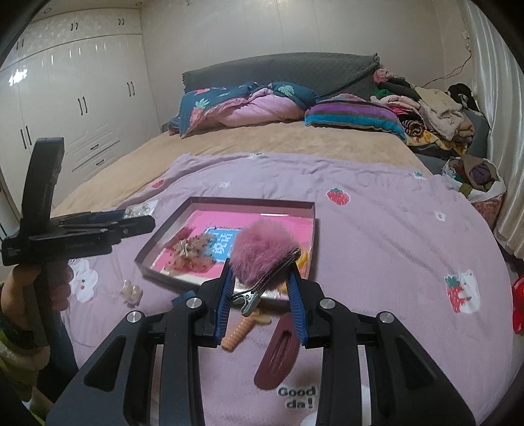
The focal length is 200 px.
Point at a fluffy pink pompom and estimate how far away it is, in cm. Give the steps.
Position in the image: (261, 246)
Edge pixels: (232, 269), (284, 227)
Apparent span = √((284 - 232)² + (269 - 227)²) = 67 px
True span ≈ 3.5 cm
Distance = focal length · true span / apparent span = 200 · 3.5 / 67 = 10.4 cm
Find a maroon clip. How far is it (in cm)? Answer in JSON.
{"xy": [277, 363], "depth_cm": 19.1}
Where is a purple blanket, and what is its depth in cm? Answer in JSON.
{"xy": [408, 247], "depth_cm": 29.8}
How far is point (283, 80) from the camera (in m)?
1.68
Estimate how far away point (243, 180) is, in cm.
58.4
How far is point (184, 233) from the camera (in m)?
0.41
